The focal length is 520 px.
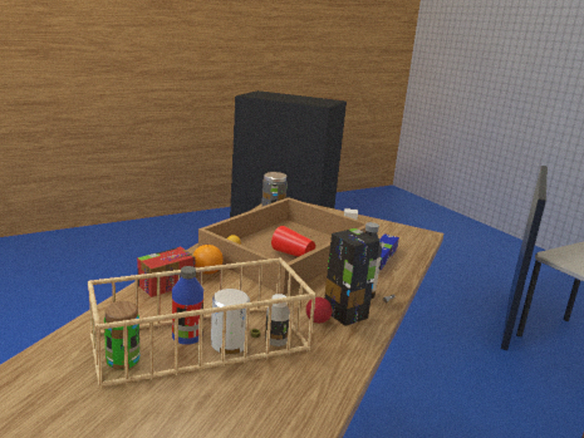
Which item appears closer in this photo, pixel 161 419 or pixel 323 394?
pixel 161 419

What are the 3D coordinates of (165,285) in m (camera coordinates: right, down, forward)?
(-0.300, 0.159, 1.217)

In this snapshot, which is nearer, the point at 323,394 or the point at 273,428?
the point at 273,428

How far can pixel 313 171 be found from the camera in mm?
2959

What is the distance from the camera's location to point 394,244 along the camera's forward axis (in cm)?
154.0

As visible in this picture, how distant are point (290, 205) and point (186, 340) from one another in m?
0.74

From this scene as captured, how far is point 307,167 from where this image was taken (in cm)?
296.7

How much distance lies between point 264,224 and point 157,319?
757 millimetres

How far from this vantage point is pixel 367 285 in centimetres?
117.3

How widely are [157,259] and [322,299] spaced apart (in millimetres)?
394

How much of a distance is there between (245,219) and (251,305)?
23.31 inches

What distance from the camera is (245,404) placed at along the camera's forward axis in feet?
3.00

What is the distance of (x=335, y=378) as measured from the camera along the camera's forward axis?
39.74 inches

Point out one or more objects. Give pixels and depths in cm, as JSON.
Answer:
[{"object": "jar", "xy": [274, 187], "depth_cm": 174.8}, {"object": "cup", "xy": [292, 242], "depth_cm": 143.1}, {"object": "box", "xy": [162, 265], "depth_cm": 119.5}, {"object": "bottle", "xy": [187, 300], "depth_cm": 101.4}]

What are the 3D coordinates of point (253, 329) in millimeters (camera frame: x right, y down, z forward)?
(-84, 233, 1109)

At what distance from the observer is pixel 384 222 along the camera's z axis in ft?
5.85

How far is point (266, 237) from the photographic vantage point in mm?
1574
